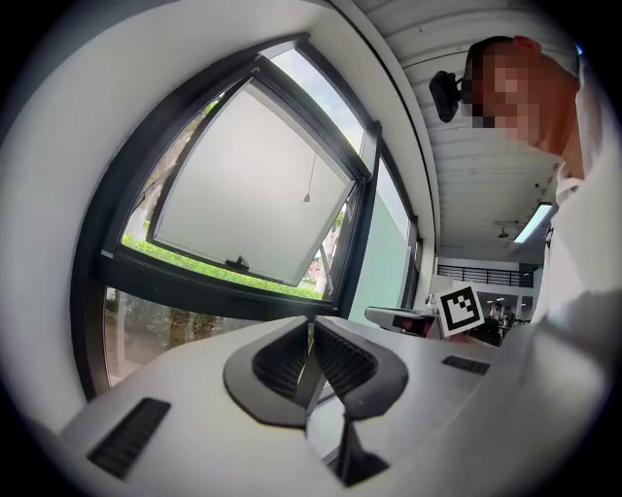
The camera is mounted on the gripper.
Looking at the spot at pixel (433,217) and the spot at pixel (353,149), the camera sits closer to the spot at pixel (353,149).
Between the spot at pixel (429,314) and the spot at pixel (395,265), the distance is 1.674 metres.
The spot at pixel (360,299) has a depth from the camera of 1.052 metres.
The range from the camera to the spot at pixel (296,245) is 0.849 metres.
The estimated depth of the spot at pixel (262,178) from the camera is 0.621 metres.
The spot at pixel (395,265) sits 1.609 metres from the camera.
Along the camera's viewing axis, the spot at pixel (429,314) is 0.175 metres out.
